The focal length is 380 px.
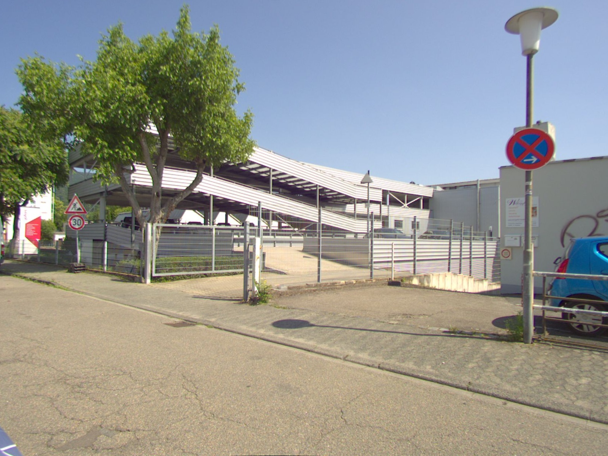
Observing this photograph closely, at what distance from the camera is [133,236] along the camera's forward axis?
20713mm

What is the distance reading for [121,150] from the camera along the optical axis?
14134 millimetres

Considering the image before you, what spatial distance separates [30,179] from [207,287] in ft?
89.2

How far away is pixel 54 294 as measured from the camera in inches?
381

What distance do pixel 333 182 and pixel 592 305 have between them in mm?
27425

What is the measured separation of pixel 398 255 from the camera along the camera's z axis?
519 inches

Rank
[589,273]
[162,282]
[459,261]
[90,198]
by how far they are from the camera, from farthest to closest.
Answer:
[90,198], [459,261], [162,282], [589,273]

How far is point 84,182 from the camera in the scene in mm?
27384

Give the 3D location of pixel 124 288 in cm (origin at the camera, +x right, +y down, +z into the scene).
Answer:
(-536, 178, 1100)

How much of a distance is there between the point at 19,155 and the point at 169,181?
15.6 meters

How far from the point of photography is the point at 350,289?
35.6 ft

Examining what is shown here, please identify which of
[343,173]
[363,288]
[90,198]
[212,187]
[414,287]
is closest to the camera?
[363,288]

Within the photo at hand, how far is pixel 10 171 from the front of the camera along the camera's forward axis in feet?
89.4

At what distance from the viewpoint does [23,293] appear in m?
9.59

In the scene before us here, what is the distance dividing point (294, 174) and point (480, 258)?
1554cm

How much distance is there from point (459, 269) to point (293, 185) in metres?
18.3

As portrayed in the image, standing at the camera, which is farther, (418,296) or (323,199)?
(323,199)

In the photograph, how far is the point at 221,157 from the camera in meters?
17.1

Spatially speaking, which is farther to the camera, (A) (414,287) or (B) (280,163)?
(B) (280,163)

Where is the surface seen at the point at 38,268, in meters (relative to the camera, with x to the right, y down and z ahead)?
(-12.20, 1.82, 16.62)

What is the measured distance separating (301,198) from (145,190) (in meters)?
16.1

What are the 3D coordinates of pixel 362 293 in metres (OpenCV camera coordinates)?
(1.57, 1.70, 10.30)

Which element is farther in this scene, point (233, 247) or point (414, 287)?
point (233, 247)
